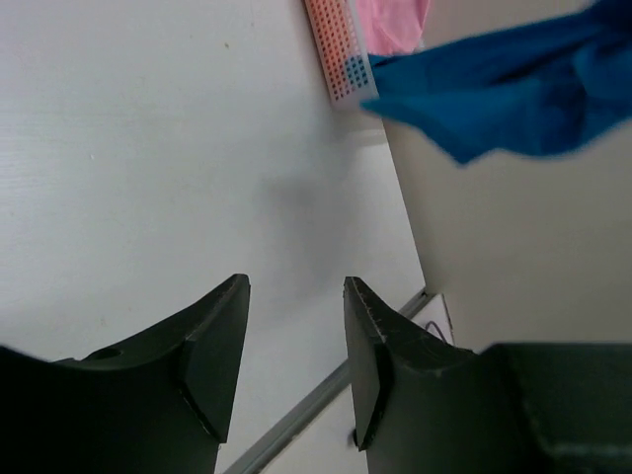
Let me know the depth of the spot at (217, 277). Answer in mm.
The spot at (217, 277) sits about 443 mm away.
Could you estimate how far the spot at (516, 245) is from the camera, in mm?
It's about 775 mm away.
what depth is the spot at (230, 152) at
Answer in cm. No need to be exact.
Looks like 48 cm.
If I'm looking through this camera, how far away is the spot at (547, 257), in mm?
Around 748 mm.
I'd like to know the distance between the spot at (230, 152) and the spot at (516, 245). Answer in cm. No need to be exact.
Best guess: 61 cm.
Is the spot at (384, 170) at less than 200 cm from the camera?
yes
